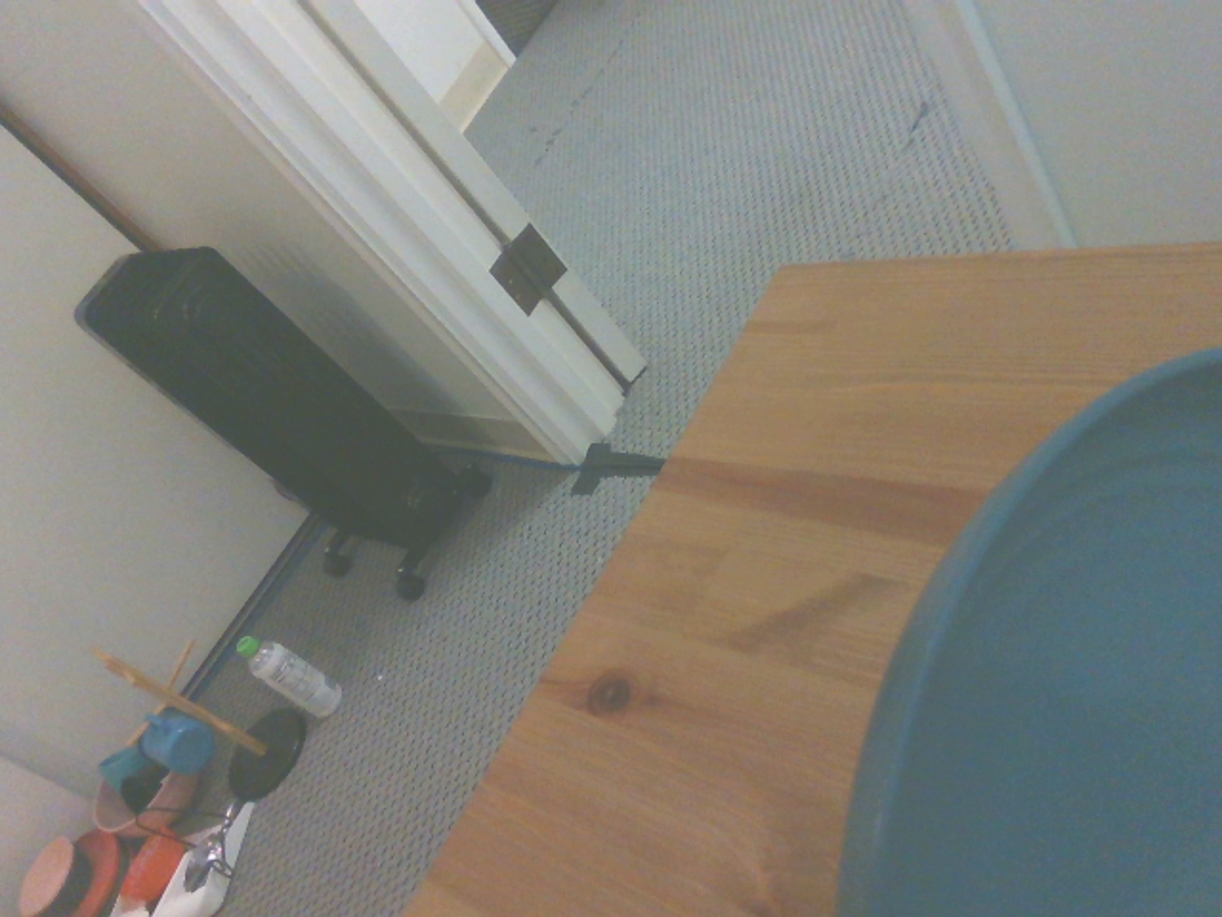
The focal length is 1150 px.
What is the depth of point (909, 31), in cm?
228.4
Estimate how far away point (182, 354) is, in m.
1.65
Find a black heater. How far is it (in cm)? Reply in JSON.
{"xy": [193, 325], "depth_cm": 166.5}
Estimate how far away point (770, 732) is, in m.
0.46
